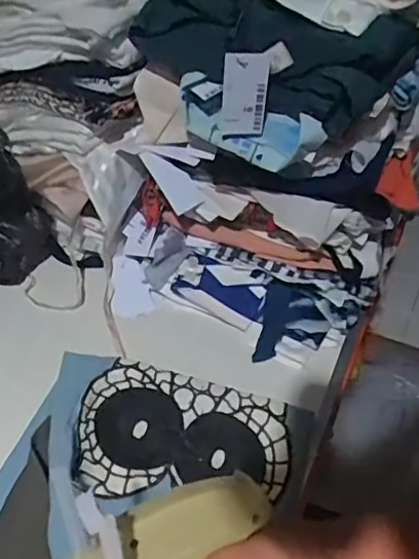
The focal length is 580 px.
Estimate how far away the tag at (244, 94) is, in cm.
47.7
